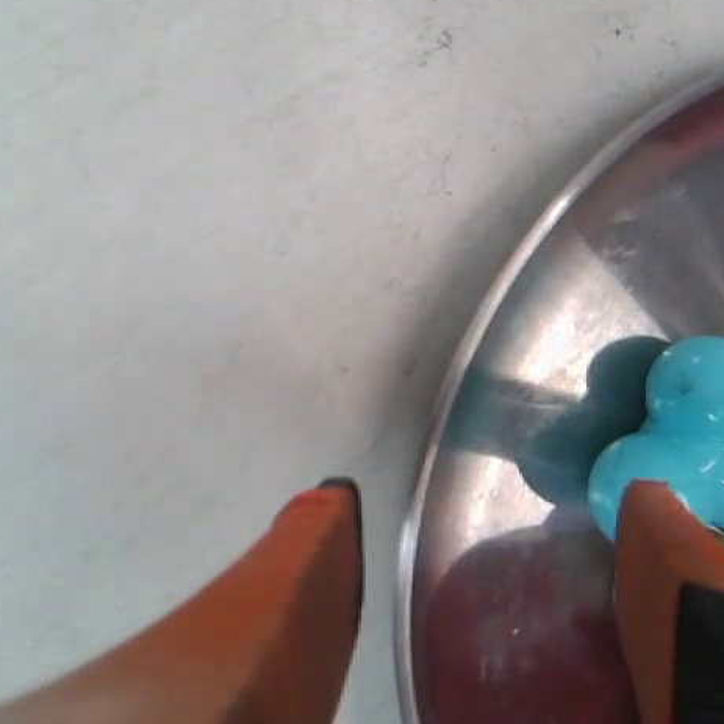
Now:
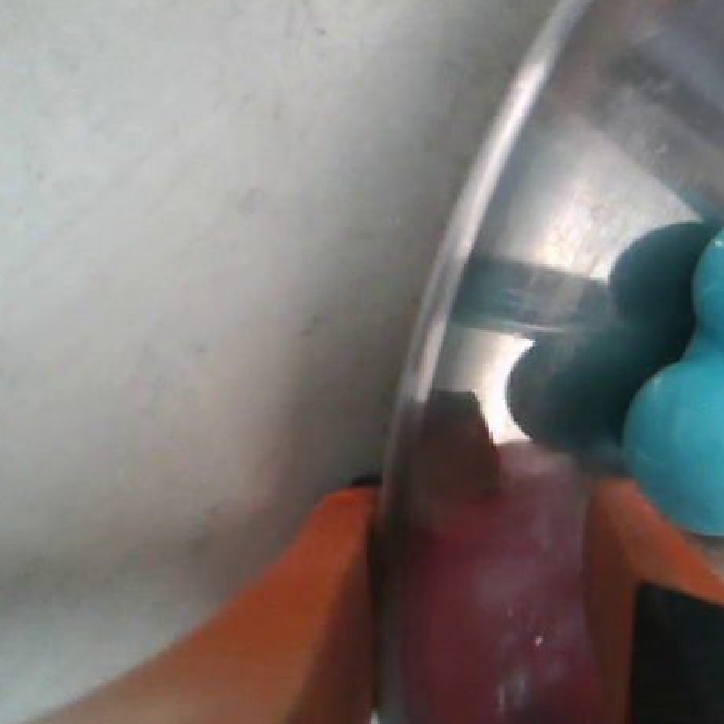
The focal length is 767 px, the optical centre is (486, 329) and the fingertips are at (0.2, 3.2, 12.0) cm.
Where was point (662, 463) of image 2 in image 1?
[609, 502]
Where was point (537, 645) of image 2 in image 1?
[513, 635]
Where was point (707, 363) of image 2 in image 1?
[647, 434]
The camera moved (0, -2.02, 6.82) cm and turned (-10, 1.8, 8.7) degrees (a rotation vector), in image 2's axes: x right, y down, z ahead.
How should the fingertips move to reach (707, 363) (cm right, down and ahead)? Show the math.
Same point in image 1: (647, 434)
Lens distortion: small
Without the rotation = (647, 434) rotated by (10, -1.8, -8.7) degrees = (625, 276)
Parallax in y = 276 − 363 = -87 px
Pixels from centre = 276 − 329 = -53 px
Depth = (focal length × move down − pixels from centre × move ahead) / parallax = (767 × (-2.02) − (-53) × 6.82) / (-87) = (-1549.34 − (-361.46)) / (-87) = -1187.88 / (-87) = 13.7 cm
Right of the camera = (x − centre x) × depth / focal length = (707 − 486) × 13.7 / 767 = 3.9 cm
Down from the camera = (y − centre y) × depth / focal length = (363 − 329) × 13.7 / 767 = 0.6 cm
Offset = (right, down, depth) − fingertips = (3.9, 0.6, 13.7) − (0.2, 3.2, 12.0) = (3.7, -2.6, 1.7) cm
Between the fingers? no
